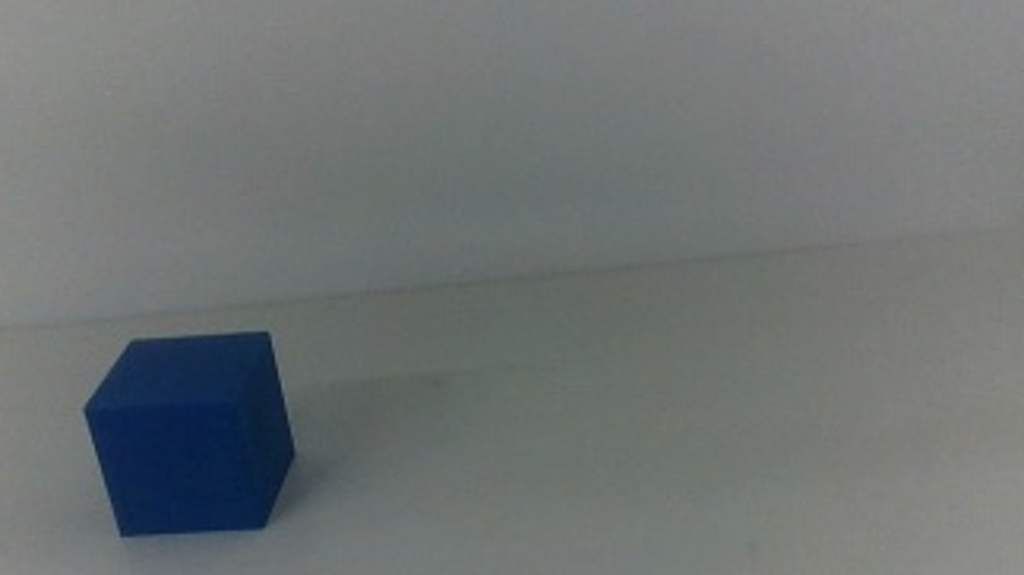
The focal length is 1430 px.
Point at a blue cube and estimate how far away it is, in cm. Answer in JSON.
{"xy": [188, 421], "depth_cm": 46.4}
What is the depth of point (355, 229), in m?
0.660
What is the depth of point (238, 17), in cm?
61.2
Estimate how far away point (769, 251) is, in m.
0.667
